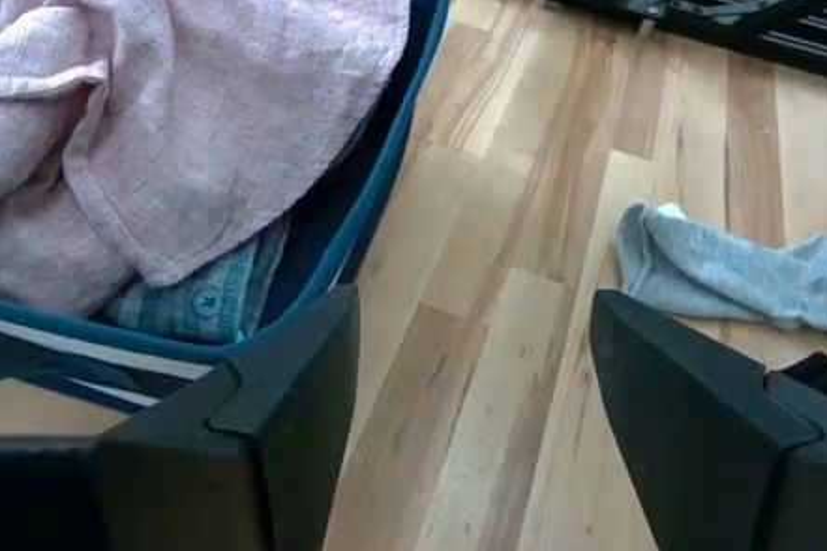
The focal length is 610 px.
In the gripper's camera frame, the direction toward the light pink cloth at <100, 85> is up.
The remaining forward travel before the fingers are even with the grey sock at <794, 283> is 0.261m.
Relative to the camera, the light pink cloth at <100, 85> sits at a depth of 0.254m.
Measured sideways from the fingers, the position of the grey sock at <794, 283> is 0.232m right.
Taken left-right from the claw, the light pink cloth at <100, 85> is located 0.146m left.
